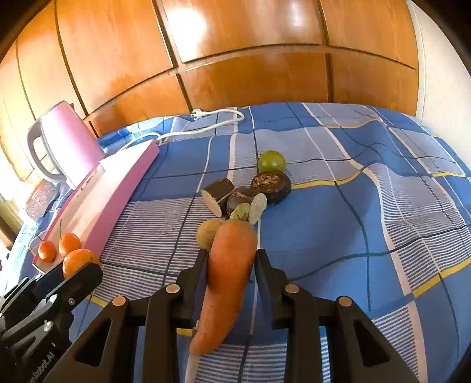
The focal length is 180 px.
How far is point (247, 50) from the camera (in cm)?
31.5
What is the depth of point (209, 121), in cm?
36.7
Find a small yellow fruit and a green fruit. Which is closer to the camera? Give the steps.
Small yellow fruit: at (207, 233), depth ≈ 15.2 cm
Green fruit: at (271, 161), depth ≈ 20.0 cm
Compare the depths: 15.2 < 20.0
Answer: small yellow fruit
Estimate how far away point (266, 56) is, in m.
0.322
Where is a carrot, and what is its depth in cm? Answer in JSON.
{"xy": [228, 274], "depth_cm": 9.9}
